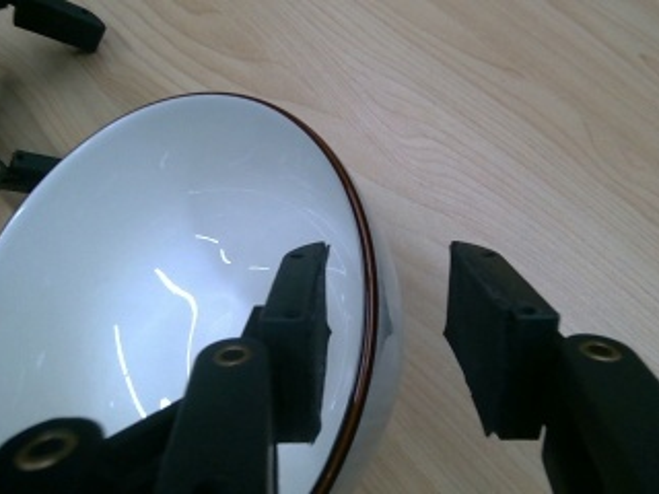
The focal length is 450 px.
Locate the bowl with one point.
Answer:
(151,287)

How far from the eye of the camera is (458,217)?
23.1 centimetres

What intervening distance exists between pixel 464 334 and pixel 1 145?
27.8 centimetres

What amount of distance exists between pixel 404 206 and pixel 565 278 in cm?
8.8

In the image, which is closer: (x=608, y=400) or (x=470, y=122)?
(x=608, y=400)

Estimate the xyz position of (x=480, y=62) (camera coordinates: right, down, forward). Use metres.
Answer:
(0.089, -0.108, 0.257)

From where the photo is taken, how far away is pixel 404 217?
9.15 inches

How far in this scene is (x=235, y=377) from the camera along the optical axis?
0.066 metres

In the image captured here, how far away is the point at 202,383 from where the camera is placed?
6.5 cm

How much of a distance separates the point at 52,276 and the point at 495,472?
0.203 m

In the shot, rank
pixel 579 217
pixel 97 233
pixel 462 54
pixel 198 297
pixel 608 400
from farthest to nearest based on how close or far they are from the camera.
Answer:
1. pixel 462 54
2. pixel 579 217
3. pixel 198 297
4. pixel 97 233
5. pixel 608 400

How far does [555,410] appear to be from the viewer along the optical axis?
71 mm

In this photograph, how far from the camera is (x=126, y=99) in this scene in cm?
26.2

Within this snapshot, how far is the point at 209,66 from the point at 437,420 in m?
0.230

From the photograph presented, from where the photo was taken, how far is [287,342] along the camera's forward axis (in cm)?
7.5

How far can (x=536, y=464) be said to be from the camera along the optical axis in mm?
194

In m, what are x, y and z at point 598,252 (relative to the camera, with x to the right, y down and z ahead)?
(0.137, 0.003, 0.220)

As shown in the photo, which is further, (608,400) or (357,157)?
(357,157)
